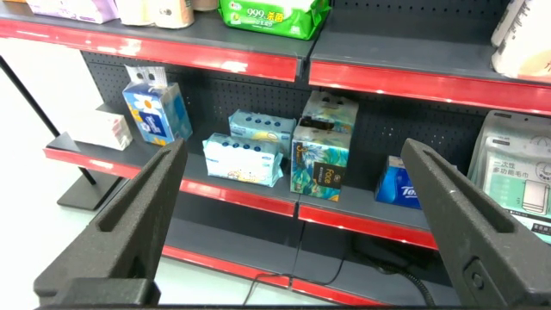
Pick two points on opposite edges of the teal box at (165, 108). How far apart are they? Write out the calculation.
Physical size ≈ 15.0 cm
Edge pixels: (134, 119), (184, 103)
Size in pixels = √((184 - 134)² + (119 - 103)²) = 52 px
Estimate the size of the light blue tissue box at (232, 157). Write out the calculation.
Physical size ≈ 19.8 cm
Edge pixels: (204, 152), (278, 166)
Size in pixels = √((278 - 204)² + (166 - 152)²) = 75 px
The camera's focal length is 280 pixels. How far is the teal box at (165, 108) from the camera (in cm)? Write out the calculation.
Distance from the camera = focal length × physical size / size in pixels = 280 × 15.0 / 52 = 80.8 cm
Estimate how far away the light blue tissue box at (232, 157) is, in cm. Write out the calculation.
Distance from the camera = focal length × physical size / size in pixels = 280 × 19.8 / 75 = 73.9 cm
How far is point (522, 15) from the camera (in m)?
0.398
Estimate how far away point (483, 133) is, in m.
0.719
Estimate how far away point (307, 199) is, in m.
0.738
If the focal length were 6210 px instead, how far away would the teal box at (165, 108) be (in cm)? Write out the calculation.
Distance from the camera = focal length × physical size / size in pixels = 6210 × 15.0 / 52 = 1791.3 cm
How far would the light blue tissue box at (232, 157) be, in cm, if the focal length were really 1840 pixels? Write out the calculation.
Distance from the camera = focal length × physical size / size in pixels = 1840 × 19.8 / 75 = 485.8 cm
